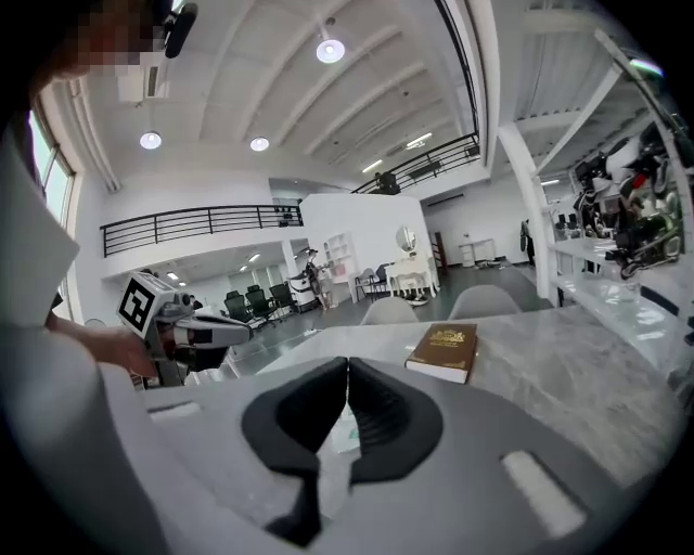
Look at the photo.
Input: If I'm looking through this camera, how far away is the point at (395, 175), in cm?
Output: 506.2 centimetres
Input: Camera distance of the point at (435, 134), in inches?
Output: 190.3 inches
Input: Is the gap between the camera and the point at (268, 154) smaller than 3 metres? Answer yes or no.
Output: no
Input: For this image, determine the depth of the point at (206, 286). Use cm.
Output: 535.3 centimetres
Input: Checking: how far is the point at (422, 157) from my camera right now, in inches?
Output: 172.2 inches
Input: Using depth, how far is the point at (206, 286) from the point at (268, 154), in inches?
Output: 225.1 inches
